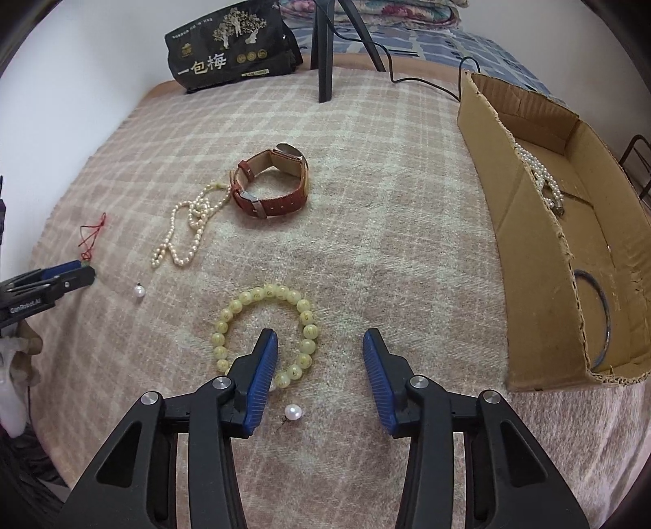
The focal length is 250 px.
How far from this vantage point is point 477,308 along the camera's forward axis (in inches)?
4.69

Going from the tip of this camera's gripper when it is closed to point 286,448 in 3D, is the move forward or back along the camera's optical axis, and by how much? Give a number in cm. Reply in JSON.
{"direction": "back", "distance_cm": 2.6}

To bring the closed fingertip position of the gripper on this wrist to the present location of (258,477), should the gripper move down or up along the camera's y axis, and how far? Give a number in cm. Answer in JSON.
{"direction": "down", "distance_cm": 7.3}

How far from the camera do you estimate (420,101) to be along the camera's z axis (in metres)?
0.220

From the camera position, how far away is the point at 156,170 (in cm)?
22.2

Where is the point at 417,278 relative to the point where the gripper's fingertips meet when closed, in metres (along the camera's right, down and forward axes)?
(0.053, -0.032, 0.003)

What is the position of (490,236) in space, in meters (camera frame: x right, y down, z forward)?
(0.113, -0.022, 0.137)

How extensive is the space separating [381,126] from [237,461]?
0.275m

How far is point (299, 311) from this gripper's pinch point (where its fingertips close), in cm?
2.0

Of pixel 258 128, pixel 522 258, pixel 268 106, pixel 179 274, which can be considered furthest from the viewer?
pixel 268 106

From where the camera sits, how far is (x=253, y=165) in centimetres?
17.6

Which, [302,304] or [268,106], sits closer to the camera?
[302,304]

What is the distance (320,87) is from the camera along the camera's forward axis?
0.783ft

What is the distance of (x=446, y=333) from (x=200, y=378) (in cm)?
13.8

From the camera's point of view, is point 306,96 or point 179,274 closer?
point 179,274

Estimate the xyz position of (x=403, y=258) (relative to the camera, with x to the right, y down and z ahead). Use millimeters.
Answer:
(48, -7, 139)

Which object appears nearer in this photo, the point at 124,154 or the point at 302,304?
the point at 302,304

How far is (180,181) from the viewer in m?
0.203

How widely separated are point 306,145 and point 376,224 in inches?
4.04

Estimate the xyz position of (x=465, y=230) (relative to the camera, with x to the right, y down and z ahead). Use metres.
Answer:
(0.093, -0.026, 0.141)

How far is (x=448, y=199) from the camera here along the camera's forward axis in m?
0.154

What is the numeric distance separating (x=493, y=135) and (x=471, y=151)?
0.057m

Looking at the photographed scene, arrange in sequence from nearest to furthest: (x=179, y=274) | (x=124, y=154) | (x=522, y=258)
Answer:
(x=522, y=258)
(x=179, y=274)
(x=124, y=154)

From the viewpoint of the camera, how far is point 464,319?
118 mm

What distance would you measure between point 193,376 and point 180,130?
0.303m

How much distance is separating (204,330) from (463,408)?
13.7 centimetres

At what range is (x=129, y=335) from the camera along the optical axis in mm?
140
